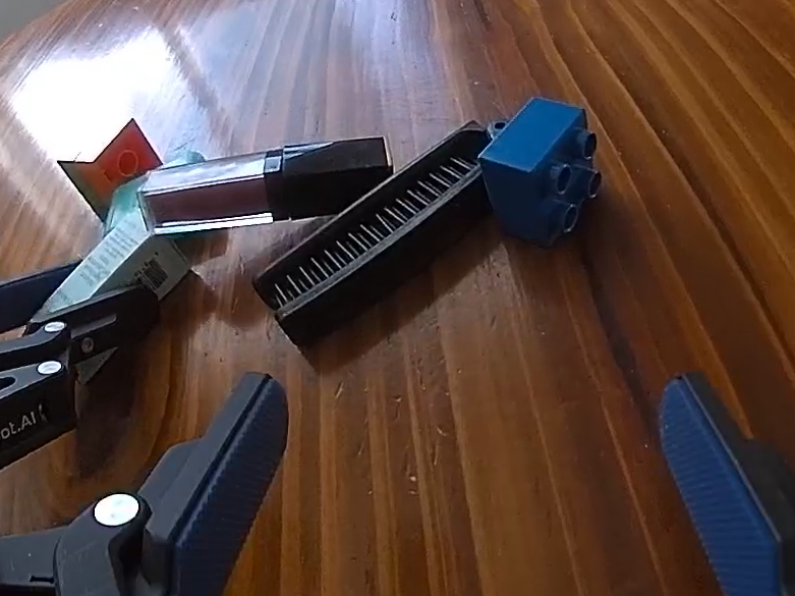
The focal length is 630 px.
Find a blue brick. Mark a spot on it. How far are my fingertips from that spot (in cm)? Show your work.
Where the fingertips would meet: pixel (478, 391), depth ≈ 12.9 cm
Blue brick: pixel (537, 163), depth ≈ 17.1 cm
Ahead = object depth − fingertip depth = 17.1 − 12.9 = 4.2 cm
Right of the fingertips ≈ 1.7 cm
Down from the fingertips ≈ -5.2 cm
Straight-line distance = √(ahead² + right² + down²) = √(4.2² + 1.7² + (-5.2)²) = 6.9 cm
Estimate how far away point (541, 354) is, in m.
0.17
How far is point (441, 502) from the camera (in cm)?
14.1
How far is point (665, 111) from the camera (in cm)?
22.2
